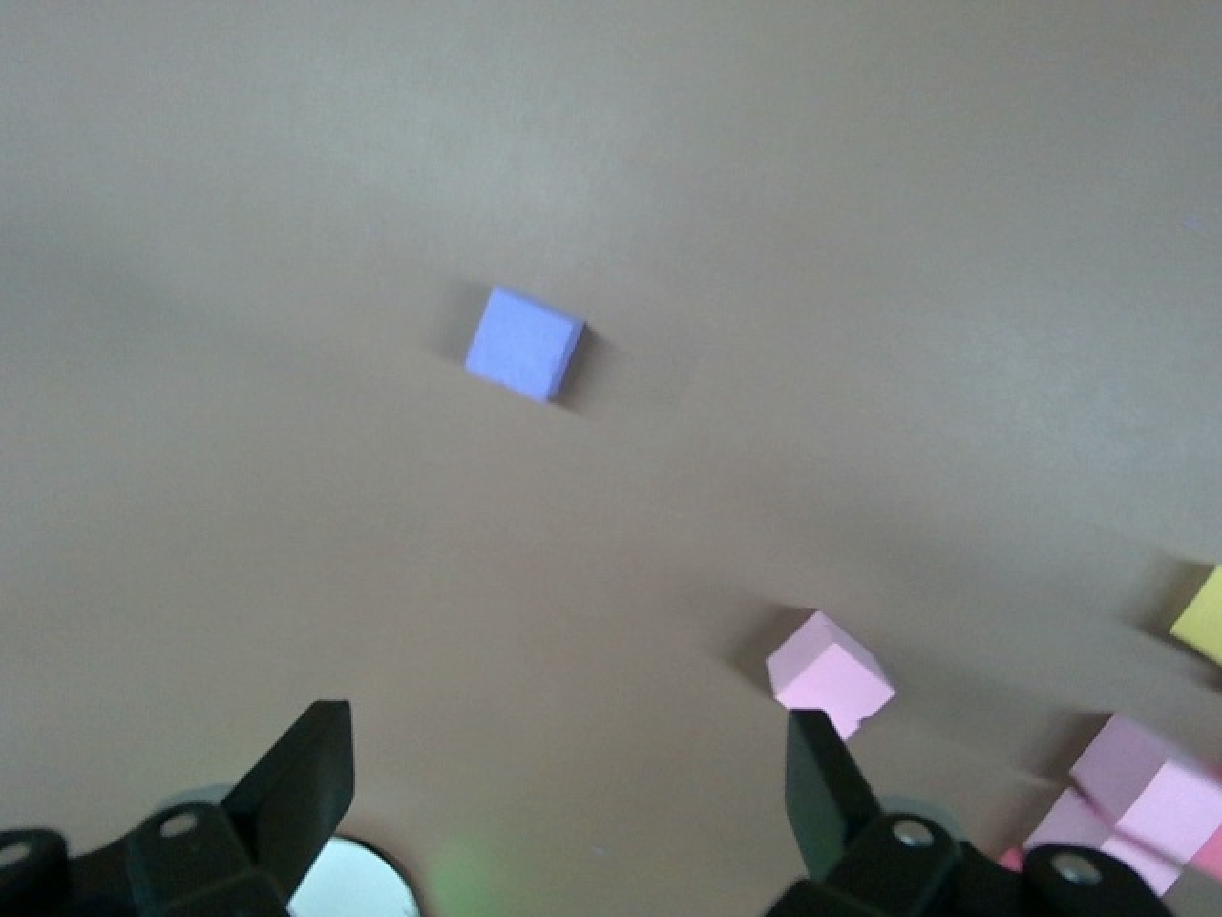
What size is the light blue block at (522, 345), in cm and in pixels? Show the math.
Actual span ≈ 6.6 cm
Endpoints: (477, 327), (567, 363)
Span in the image = √((567 - 477)² + (363 - 327)²) = 97 px
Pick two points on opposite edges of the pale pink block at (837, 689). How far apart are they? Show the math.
Actual span ≈ 7.7 cm
Endpoints: (788, 640), (865, 717)
Span in the image = √((865 - 788)² + (717 - 640)²) = 109 px
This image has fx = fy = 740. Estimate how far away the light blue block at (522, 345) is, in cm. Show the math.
Depth = focal length × actual span / span in the image = 740 × 6.6 / 97 = 50.4 cm
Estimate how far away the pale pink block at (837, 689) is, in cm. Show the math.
Depth = focal length × actual span / span in the image = 740 × 7.7 / 109 = 52.3 cm
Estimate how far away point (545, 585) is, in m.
0.596
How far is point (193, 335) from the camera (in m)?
0.578
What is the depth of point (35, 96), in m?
0.551
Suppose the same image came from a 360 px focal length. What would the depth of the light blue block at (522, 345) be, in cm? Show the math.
Depth = focal length × actual span / span in the image = 360 × 6.6 / 97 = 24.5 cm
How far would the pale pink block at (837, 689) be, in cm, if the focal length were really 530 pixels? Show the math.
Depth = focal length × actual span / span in the image = 530 × 7.7 / 109 = 37.4 cm
